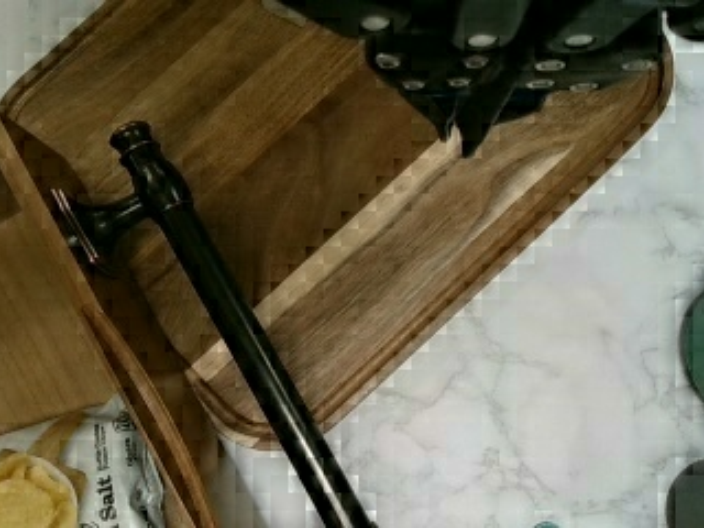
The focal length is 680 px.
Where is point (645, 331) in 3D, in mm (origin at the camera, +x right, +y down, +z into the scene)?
(189, 43, 447)

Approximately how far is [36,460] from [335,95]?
283 mm

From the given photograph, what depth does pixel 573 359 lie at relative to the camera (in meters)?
0.444

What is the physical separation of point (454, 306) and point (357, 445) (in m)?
0.108

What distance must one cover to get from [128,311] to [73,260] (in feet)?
0.157

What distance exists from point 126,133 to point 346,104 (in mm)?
147

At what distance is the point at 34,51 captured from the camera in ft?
1.499

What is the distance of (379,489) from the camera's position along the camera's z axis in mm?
433

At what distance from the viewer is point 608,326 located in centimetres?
44.7

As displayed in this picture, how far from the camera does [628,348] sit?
0.446 meters

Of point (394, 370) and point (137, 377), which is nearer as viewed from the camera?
point (137, 377)

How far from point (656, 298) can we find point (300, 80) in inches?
10.73

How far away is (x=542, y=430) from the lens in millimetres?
438

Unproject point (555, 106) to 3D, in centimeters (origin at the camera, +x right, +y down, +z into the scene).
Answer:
(13.3, -10.3, 45.1)

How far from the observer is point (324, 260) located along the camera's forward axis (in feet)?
1.431

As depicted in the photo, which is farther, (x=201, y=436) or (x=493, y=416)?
(x=493, y=416)

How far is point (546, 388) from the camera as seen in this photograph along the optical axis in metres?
0.442

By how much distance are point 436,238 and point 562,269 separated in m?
0.086

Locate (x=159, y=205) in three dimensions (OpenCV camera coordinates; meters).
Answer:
(-0.105, -0.032, 0.367)

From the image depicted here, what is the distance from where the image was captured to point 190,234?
1.201ft

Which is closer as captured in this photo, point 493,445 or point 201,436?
point 201,436
